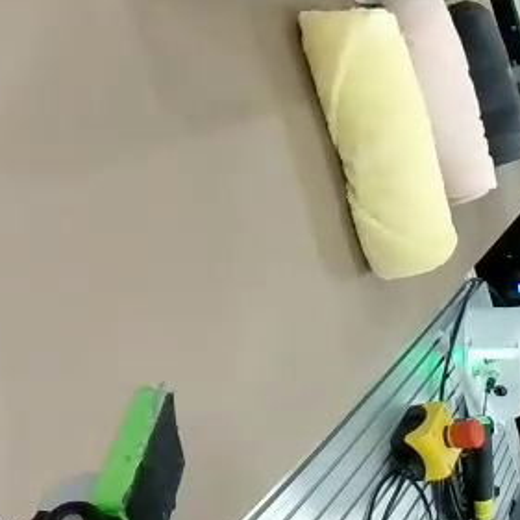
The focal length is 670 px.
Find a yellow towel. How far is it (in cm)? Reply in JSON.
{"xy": [358, 54], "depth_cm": 49.7}
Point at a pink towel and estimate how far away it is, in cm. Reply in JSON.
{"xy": [426, 26], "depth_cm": 64.2}
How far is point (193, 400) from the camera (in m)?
0.355
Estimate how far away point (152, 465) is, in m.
0.115
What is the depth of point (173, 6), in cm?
40.1
